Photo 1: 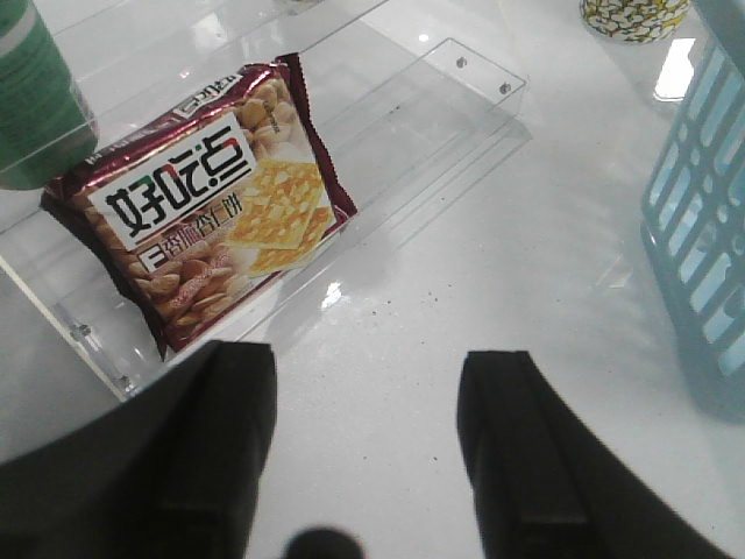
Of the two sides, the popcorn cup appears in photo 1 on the right.
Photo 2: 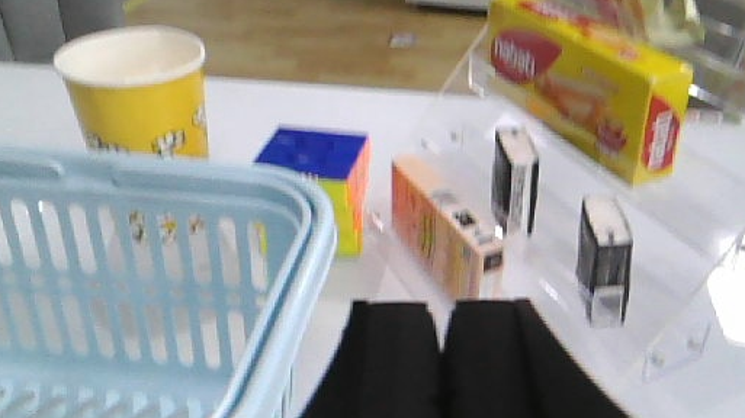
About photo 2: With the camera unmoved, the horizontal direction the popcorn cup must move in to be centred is right.
